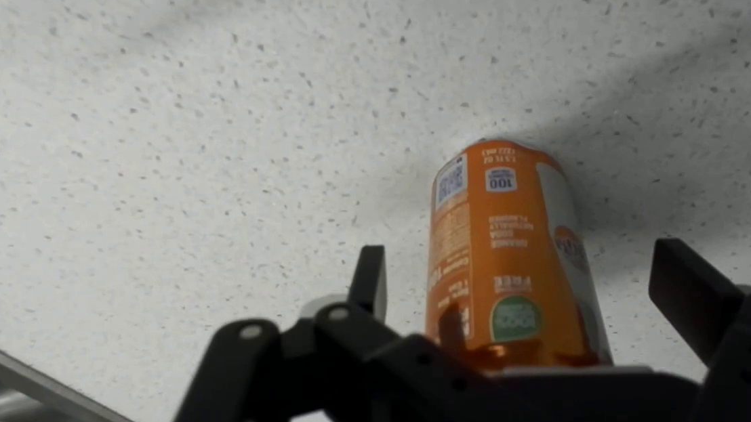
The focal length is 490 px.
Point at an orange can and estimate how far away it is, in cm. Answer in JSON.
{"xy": [513, 305], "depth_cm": 13.7}
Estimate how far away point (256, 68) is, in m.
0.183
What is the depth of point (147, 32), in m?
0.176
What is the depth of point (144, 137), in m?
0.206
